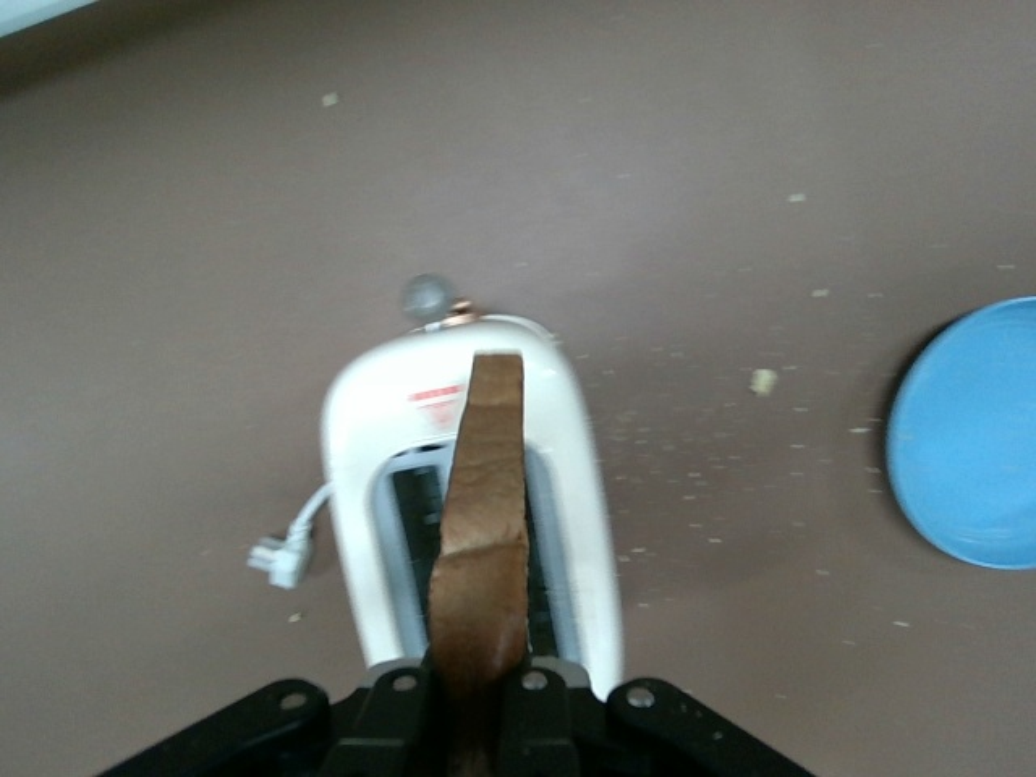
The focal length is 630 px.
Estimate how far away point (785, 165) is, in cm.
43.5
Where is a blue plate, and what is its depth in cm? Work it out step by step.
Position in the image: (962, 424)
Edges: (961, 319), (961, 559)
Size in the image = 559 - 319 = 240 px
True size ≈ 17.4 cm
Distance from the camera = focal length × true size / size in the image = 630 × 17.4 / 240 = 45.7 cm
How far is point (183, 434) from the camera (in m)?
0.450
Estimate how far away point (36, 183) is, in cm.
42.5
